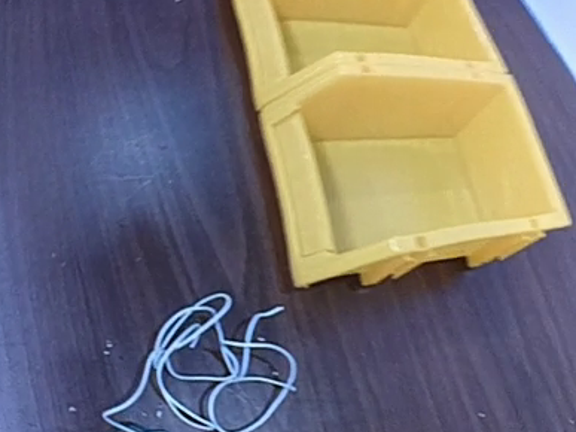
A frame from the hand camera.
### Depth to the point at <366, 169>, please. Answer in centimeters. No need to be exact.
The depth is 36 cm.

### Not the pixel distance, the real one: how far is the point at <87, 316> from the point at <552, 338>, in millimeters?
About 338 mm, straight-line.

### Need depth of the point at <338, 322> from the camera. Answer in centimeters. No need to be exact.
It's 31 cm away.

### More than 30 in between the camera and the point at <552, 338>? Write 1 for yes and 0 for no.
0

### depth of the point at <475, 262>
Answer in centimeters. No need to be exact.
Roughly 35 cm from the viewpoint.

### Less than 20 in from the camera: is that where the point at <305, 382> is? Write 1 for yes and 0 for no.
1

